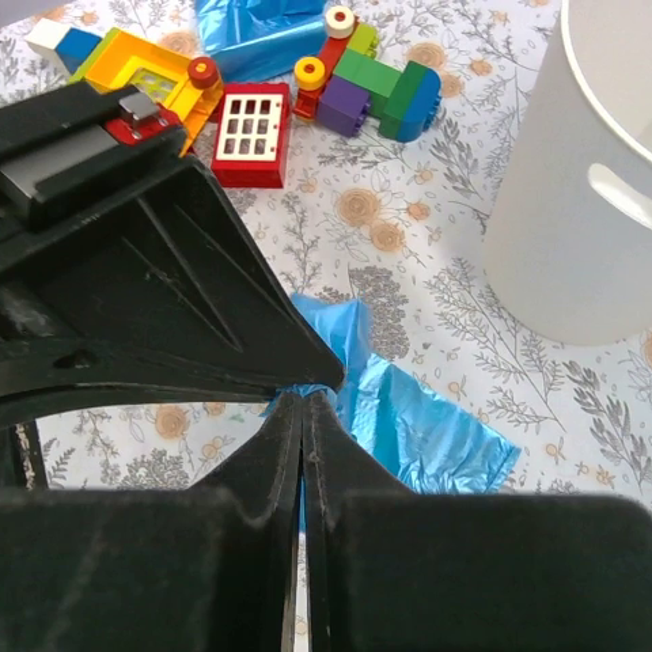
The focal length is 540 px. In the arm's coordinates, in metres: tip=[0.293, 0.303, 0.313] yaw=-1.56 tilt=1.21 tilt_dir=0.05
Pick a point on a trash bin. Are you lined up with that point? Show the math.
Trash bin: at (614, 234)
Spot straight below the gripper: (339, 479)
Offset right in the picture ≈ 0.147 m
Offset up in the picture ≈ 0.106 m
Picture right, in the arm's axes = (cos(yaw), sin(yaw)) = (cos(-1.56), sin(-1.56)) = (0.011, -1.000)
Picture up, in the arm's axes = (-sin(yaw), cos(yaw)) = (1.000, 0.011)
Move = offset right × picture right + offset up × picture up = 0.147 × (0.011, -1.000) + 0.106 × (1.000, 0.011) = (0.108, -0.146) m
Target = tip + move = (0.293, 0.303) + (0.108, -0.146) = (0.401, 0.157) m
Distance to move = √(0.108² + (-0.146)²) = 0.182 m
Lined up (within 0.02 m)? 0.182 ≥ 0.02, so no
